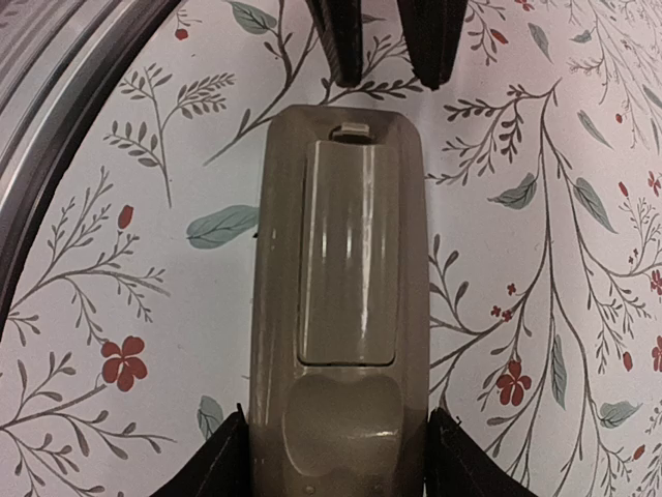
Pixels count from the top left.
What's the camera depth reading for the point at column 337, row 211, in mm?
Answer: 85
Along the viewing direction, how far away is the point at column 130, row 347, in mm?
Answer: 98
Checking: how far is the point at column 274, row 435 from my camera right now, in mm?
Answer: 77
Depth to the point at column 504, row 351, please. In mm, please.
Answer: 109
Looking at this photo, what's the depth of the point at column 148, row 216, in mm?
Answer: 109
